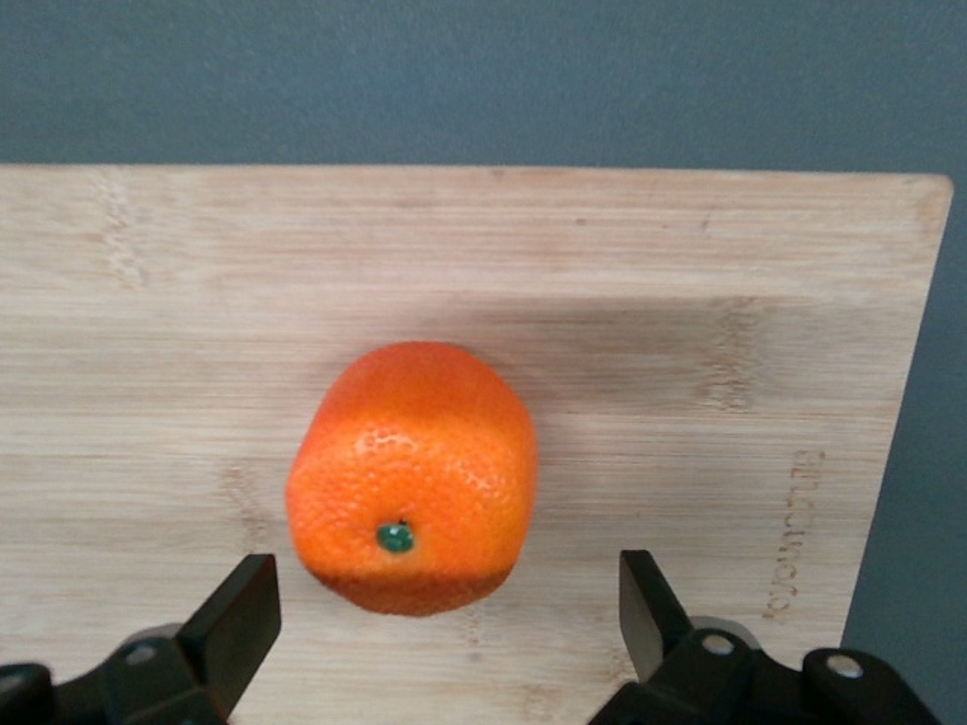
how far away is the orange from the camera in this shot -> 13.3 cm
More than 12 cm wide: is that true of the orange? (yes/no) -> no
